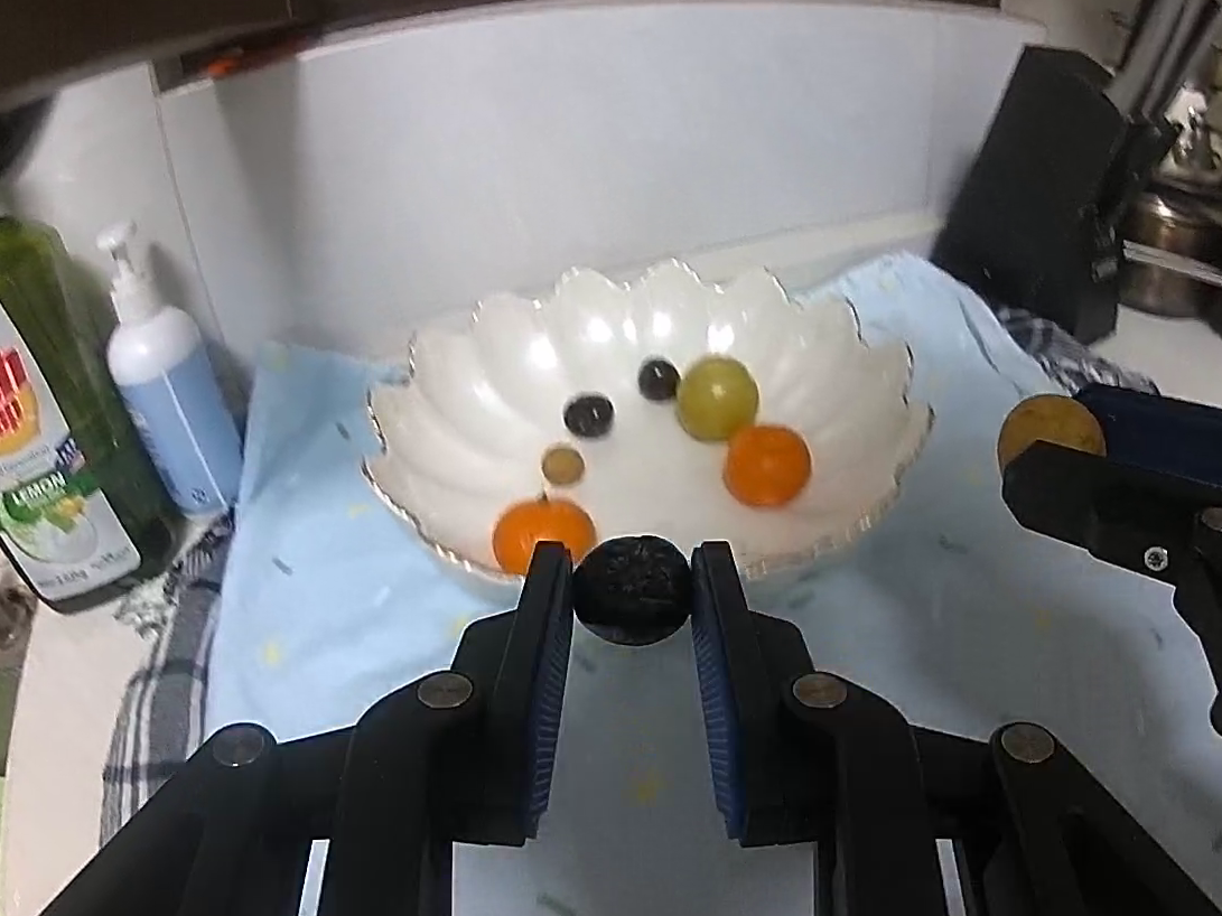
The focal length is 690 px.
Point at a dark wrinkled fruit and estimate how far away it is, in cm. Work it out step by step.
Position in the image: (628, 587)
Opposite edges: (632, 536), (632, 644)
Span in pixels = 644 - 536 = 108 px
Physical span ≈ 2.0 cm
Distance from the camera = focal length * physical span / span in pixels = 690 * 2.0 / 108 = 12.8 cm
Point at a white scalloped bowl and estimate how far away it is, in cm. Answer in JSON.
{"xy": [473, 420], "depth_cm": 40.6}
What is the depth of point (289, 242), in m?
0.382
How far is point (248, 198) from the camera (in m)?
0.357
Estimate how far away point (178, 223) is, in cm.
34.3
